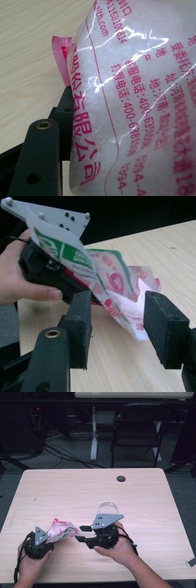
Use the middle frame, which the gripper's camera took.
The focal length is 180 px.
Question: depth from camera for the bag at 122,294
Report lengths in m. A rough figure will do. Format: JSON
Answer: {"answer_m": 0.16}

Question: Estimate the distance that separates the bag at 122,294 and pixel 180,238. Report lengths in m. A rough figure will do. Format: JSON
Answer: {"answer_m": 0.40}

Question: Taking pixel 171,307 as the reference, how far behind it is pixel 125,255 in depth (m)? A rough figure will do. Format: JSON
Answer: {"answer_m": 0.35}

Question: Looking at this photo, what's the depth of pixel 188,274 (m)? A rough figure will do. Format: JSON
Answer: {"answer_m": 0.37}

